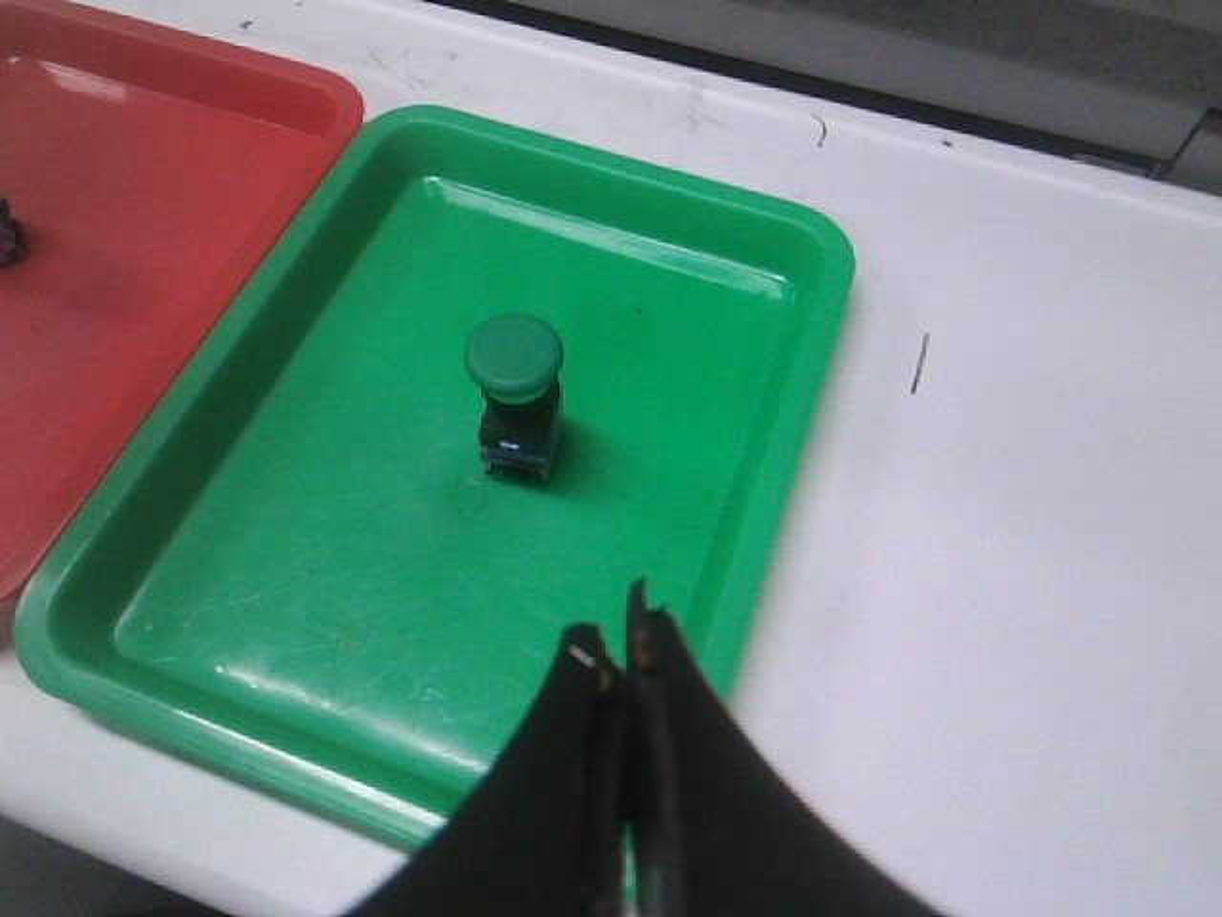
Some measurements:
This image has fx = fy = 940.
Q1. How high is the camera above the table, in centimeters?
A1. The camera is at 36.3 centimeters.

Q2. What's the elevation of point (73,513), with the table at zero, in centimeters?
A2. Its height is 2.8 centimeters.

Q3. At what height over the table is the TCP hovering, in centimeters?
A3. The drop is 24.7 centimeters.

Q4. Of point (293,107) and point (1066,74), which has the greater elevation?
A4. It's point (1066,74).

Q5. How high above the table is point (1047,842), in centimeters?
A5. Its height is 0.0 centimeters.

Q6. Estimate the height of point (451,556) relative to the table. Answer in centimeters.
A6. Its height is 0.0 centimeters.

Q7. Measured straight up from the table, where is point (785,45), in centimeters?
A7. Its height is 2.2 centimeters.

